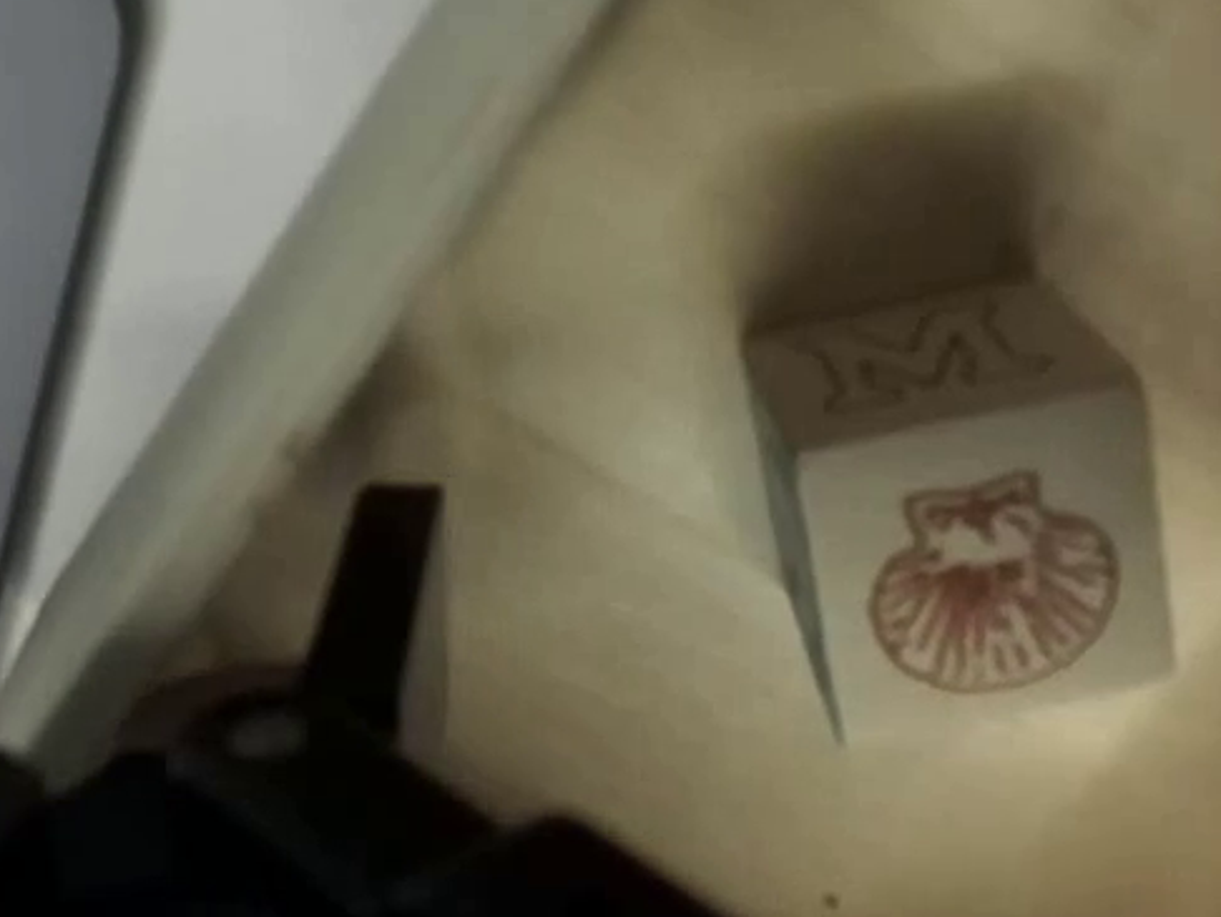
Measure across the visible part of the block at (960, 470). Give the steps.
Real span ≈ 3.9 cm
Endpoints: (926, 299), (1009, 715)
Span in the image = √((1009 - 926)² + (715 - 299)²) = 424 px
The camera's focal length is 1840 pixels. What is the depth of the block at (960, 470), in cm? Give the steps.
Distance = focal length × real span / span in the image = 1840 × 3.9 / 424 = 16.9 cm
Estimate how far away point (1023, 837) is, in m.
0.201
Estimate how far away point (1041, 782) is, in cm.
19.9
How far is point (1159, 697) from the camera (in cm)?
19.7
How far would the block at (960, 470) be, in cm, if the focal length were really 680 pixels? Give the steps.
Distance = focal length × real span / span in the image = 680 × 3.9 / 424 = 6.3 cm
